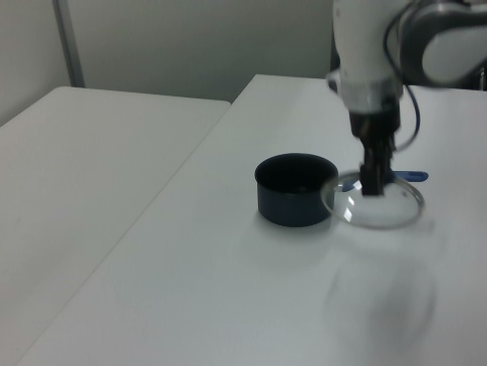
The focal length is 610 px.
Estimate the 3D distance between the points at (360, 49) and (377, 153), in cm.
17.0
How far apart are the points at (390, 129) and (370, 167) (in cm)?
6.3
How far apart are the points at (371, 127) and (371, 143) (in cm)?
2.8
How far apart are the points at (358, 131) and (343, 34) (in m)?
0.156
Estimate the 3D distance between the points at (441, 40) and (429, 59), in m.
0.025
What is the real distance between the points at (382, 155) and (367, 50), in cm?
18.5
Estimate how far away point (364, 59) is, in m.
0.841
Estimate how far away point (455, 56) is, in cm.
73.6
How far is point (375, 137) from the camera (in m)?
0.921
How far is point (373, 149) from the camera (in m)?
0.935
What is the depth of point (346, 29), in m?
0.823
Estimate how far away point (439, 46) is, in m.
0.732
